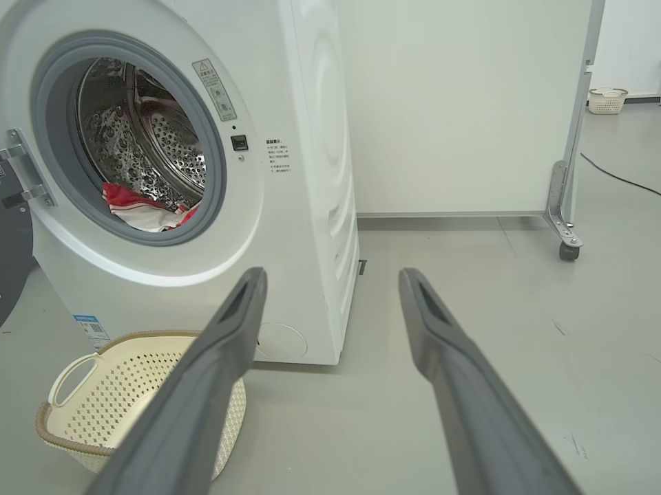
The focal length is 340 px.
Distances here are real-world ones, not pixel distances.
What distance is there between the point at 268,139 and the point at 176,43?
159 mm

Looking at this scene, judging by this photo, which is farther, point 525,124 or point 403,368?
point 525,124

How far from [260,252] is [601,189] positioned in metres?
1.35

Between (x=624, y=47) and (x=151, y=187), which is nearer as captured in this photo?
(x=151, y=187)

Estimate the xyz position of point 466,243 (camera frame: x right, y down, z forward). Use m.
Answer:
(0.409, -0.012, 1.032)

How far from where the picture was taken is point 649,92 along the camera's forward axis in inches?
96.47

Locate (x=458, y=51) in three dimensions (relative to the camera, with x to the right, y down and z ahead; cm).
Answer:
(31.3, -48.3, 82.7)

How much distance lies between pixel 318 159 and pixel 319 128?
53mm

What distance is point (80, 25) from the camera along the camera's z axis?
0.41m

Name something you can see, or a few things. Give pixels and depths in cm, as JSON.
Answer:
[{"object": "small white basket", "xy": [606, 99], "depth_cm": 216.0}]

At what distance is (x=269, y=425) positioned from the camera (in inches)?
22.55

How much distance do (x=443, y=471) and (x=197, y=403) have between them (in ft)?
1.79

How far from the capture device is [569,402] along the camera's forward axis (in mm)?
561

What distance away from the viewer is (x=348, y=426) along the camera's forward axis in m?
0.56

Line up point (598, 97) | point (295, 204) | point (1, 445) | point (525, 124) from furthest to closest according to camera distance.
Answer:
point (598, 97) > point (525, 124) > point (1, 445) > point (295, 204)

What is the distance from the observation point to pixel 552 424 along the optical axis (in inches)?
20.90

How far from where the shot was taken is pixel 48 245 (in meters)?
0.59

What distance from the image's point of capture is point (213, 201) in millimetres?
508
